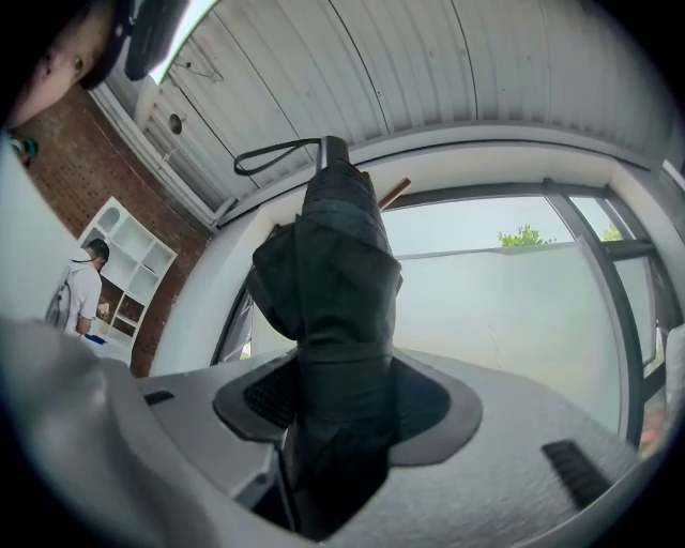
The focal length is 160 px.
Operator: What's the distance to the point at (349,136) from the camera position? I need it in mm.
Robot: 1142 millimetres.
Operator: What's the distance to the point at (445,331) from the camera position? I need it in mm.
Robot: 629 millimetres.
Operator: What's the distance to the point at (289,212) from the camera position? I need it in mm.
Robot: 1582 millimetres.
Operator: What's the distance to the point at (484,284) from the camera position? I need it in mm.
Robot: 648 millimetres.
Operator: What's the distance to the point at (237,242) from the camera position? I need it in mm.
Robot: 1324 millimetres.
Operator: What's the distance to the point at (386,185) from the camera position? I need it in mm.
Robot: 1164 millimetres.
